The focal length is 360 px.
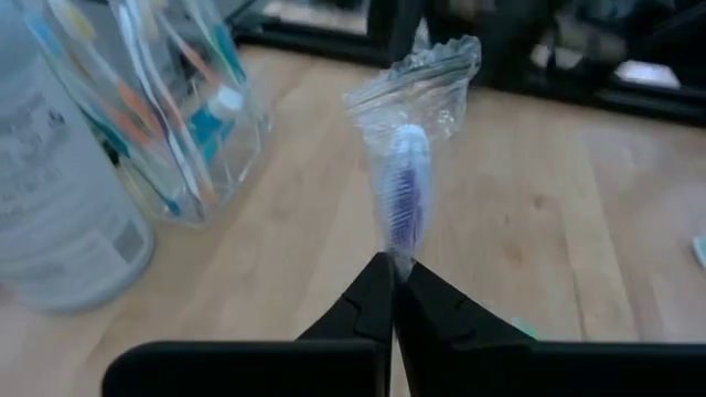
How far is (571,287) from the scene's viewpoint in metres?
0.326

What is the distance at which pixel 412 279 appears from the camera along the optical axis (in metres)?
0.085

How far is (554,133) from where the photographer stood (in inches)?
18.72

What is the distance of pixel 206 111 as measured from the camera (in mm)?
322

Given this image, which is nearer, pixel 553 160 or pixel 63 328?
pixel 63 328

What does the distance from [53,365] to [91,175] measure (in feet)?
0.479

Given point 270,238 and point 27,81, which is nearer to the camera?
point 27,81

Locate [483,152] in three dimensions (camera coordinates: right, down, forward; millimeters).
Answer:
(158, -61, 442)

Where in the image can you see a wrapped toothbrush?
(407,199)

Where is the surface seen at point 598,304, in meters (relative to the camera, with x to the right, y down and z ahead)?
(0.216, 0.092, 0.315)

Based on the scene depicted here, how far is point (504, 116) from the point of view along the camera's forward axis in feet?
1.626

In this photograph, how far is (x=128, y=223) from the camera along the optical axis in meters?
0.282

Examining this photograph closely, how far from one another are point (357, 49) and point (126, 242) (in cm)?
43.4

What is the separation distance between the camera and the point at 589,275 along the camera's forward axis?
33.5 cm

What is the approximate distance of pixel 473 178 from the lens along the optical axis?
0.412 meters

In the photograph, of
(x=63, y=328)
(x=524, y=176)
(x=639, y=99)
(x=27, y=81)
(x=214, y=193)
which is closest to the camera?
(x=27, y=81)

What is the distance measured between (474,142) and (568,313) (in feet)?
0.750

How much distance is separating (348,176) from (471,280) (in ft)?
0.558
